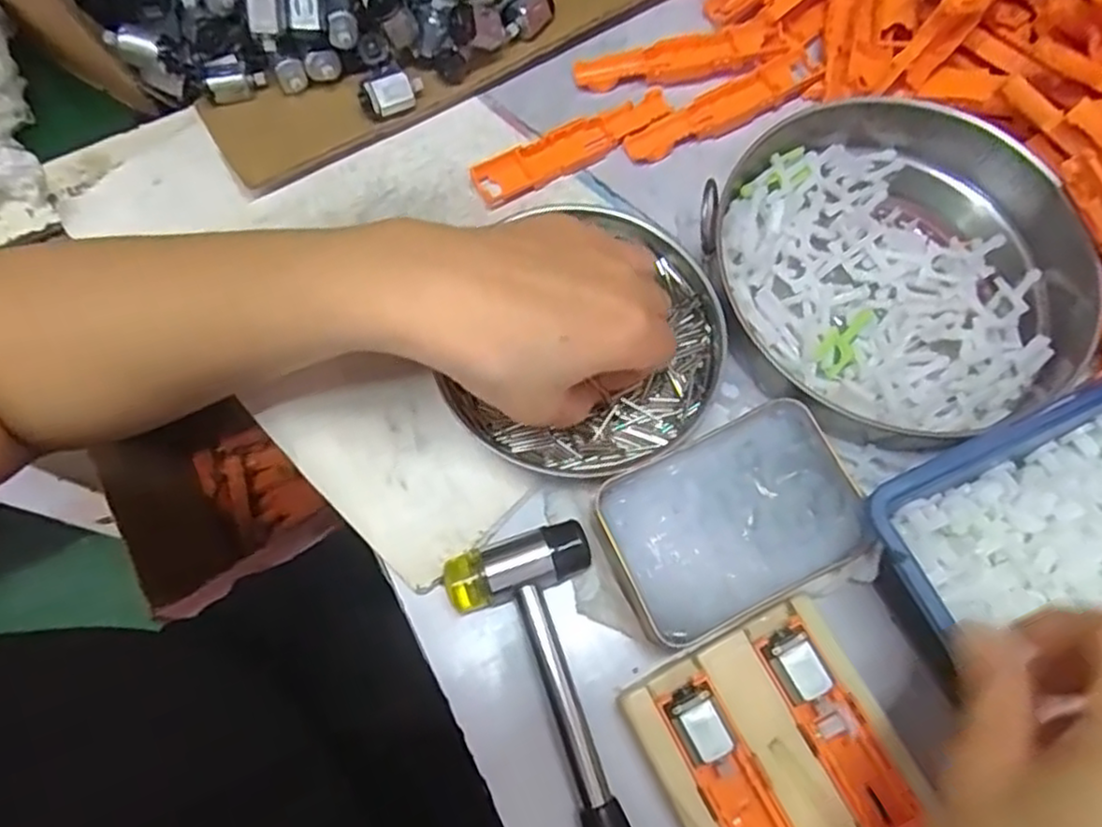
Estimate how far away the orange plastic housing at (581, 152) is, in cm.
38.8
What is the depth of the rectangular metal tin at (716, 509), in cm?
30.5
